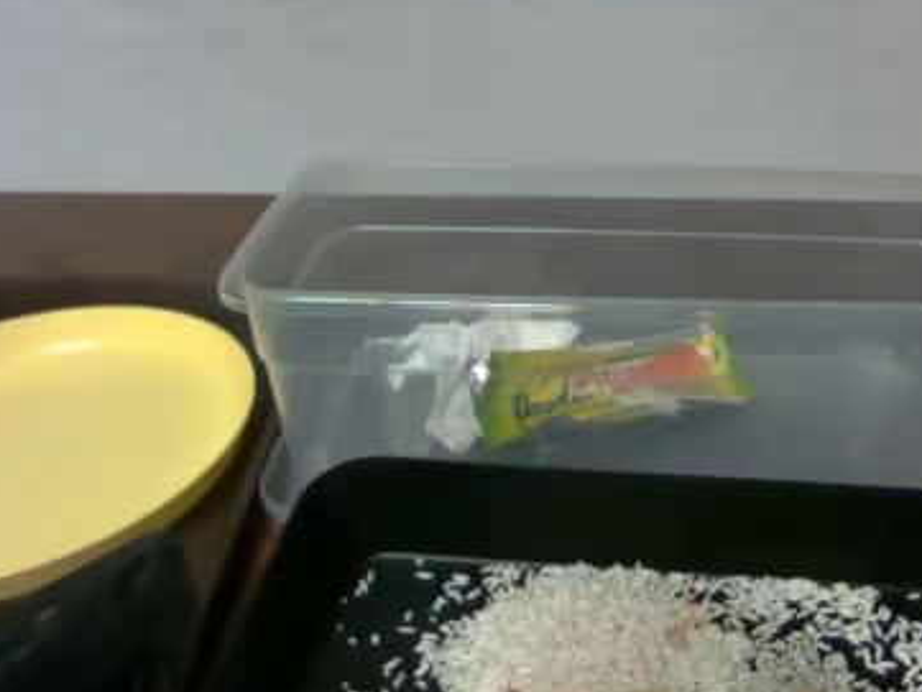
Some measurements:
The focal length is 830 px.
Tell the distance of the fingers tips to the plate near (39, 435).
14.5 in
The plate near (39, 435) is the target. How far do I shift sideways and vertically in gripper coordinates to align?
9.7 in to the left / 5.4 in down
